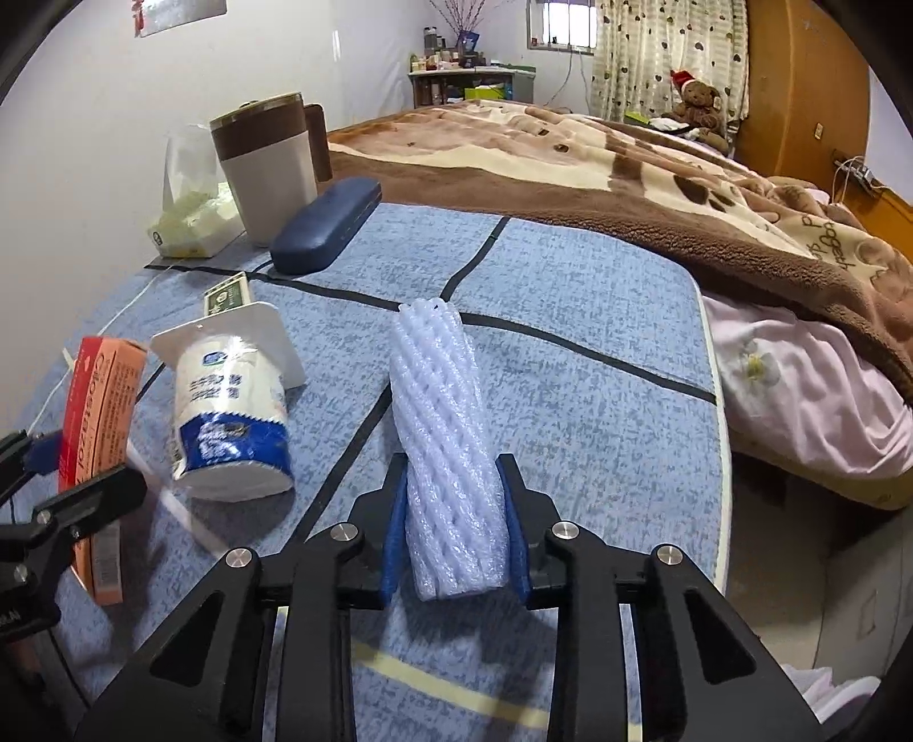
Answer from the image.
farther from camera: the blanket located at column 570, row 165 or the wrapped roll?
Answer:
the blanket
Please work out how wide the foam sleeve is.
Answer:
roughly 0.027 m
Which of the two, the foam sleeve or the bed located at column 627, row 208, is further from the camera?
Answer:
the bed
